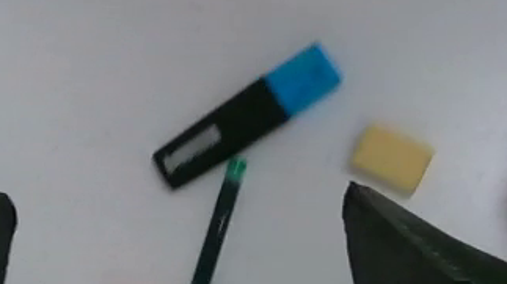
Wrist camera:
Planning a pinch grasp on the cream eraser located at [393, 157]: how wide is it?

approximately 3.2 cm

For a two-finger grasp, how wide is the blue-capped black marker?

approximately 2.5 cm

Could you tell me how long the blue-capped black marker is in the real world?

approximately 10.3 cm

